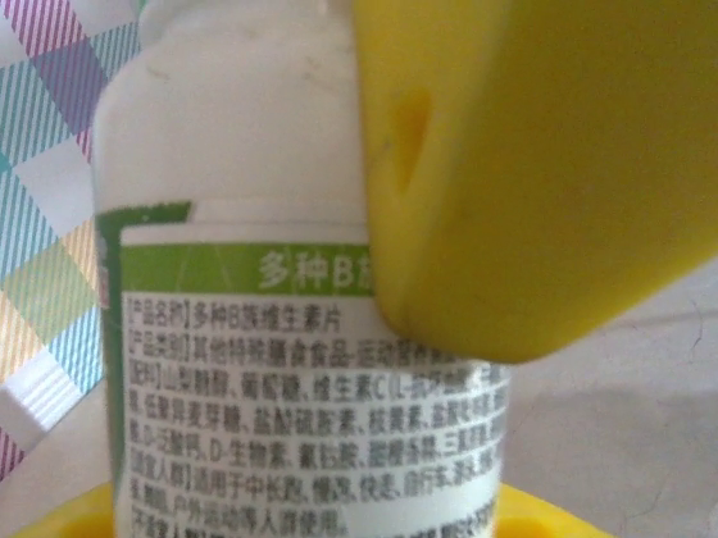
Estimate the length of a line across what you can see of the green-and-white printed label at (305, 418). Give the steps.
Physical span ≈ 3.9 cm
Endpoints: (122, 418), (503, 418)
Apparent span = 503 − 122 = 381 px
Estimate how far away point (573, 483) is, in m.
0.32
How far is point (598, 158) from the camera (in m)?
0.03
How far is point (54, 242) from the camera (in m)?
0.57
